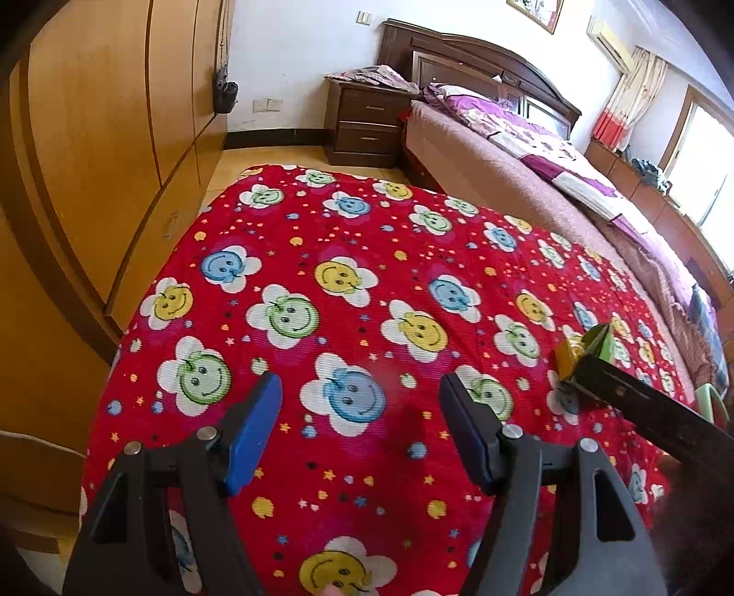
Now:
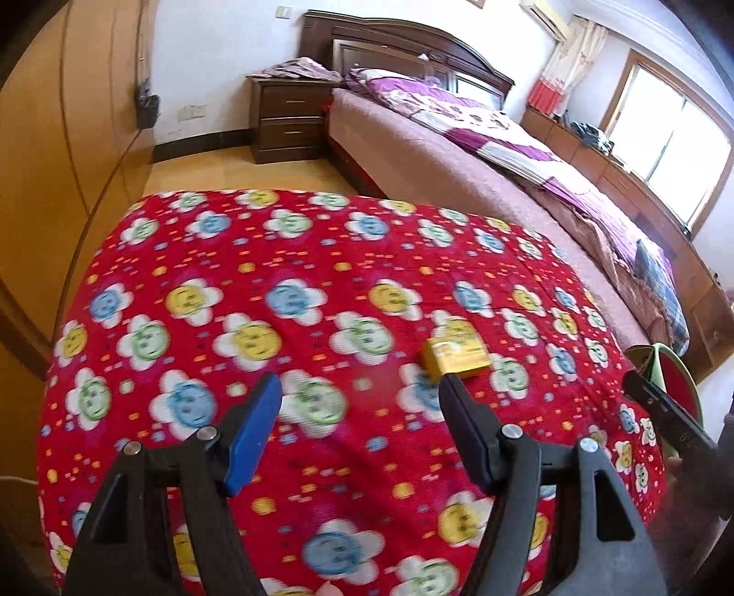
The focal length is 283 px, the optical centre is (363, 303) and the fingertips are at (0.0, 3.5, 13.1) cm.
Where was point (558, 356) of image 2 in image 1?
[643, 380]
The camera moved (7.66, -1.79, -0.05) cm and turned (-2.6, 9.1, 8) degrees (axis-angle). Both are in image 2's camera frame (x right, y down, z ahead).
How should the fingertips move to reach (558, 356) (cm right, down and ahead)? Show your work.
In image 1: (643, 380)
Lens distortion: too large to triangulate
Estimated depth ≈ 21.0 cm
Right of the camera ≈ 17.8 cm
Down from the camera ≈ 4.9 cm
From the fingertips = (right, down, depth) - fingertips = (17.8, 4.9, 21.0) - (0.0, 3.5, 13.1) = (17.8, 1.4, 7.9) cm
Between the fingers? no
